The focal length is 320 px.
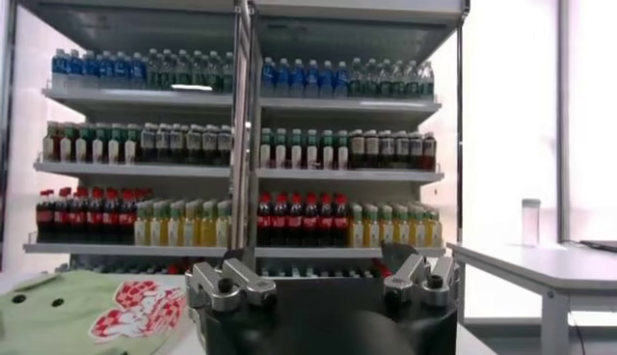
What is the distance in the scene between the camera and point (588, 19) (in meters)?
2.119

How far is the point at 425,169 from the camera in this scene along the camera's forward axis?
1530 mm

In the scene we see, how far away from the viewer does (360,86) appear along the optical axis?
5.073 ft

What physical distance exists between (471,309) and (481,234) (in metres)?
0.487

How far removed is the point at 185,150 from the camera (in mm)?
1483

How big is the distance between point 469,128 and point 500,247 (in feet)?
3.525

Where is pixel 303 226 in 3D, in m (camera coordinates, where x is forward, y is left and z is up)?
(1.457, 0.042, -0.205)

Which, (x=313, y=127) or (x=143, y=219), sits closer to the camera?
(x=143, y=219)

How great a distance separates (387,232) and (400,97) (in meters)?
0.658

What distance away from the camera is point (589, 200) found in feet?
6.852

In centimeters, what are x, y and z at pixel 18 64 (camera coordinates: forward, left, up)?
(202.6, 187.1, 74.5)

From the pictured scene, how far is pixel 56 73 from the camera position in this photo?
1470 mm

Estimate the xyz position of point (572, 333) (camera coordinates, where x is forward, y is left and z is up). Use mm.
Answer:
(2129, -1749, -1019)

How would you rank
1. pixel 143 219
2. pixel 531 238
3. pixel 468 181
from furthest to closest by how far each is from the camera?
pixel 468 181 > pixel 143 219 > pixel 531 238

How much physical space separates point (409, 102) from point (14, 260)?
254.3 cm

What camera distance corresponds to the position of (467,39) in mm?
2075

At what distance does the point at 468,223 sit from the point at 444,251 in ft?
2.313

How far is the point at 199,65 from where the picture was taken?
1508mm

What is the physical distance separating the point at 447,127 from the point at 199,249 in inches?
61.28

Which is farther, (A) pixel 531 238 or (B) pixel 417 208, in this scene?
(B) pixel 417 208

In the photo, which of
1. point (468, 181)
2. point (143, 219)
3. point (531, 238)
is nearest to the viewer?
point (531, 238)

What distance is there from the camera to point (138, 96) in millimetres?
1447

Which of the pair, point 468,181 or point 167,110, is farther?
point 468,181
